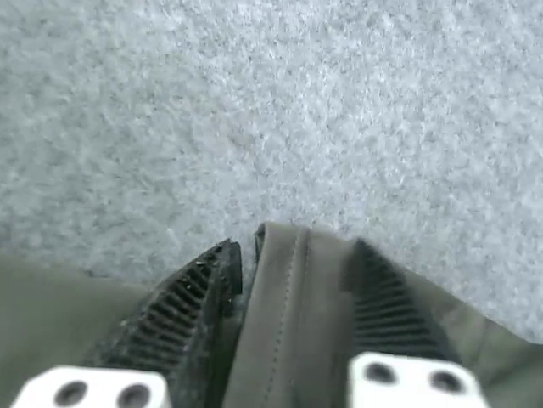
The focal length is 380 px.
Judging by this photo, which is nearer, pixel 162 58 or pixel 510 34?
pixel 162 58

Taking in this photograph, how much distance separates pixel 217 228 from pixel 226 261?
0.057 feet

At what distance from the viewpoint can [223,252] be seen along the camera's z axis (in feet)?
0.407

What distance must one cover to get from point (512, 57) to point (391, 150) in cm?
7.5

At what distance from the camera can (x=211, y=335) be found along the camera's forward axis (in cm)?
10.3

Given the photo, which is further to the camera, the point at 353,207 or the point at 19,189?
the point at 353,207

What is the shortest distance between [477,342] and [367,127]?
3.64 inches

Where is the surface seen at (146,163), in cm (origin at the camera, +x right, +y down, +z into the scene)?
(-4.1, -1.2, 13.0)

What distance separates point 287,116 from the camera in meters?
0.142

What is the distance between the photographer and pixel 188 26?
0.136 m

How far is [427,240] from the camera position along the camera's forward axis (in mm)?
155

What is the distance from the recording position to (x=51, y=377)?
74 mm

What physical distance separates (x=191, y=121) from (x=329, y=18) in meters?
0.068

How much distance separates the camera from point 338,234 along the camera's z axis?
5.70 inches

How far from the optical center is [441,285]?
15.5 cm

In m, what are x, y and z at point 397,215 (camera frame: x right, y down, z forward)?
(0.051, 0.007, 0.152)

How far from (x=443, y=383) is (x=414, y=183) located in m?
0.094

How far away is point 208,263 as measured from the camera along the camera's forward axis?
0.384 ft

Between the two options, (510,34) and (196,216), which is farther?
(510,34)

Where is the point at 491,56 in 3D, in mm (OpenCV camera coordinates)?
(98, -62, 168)
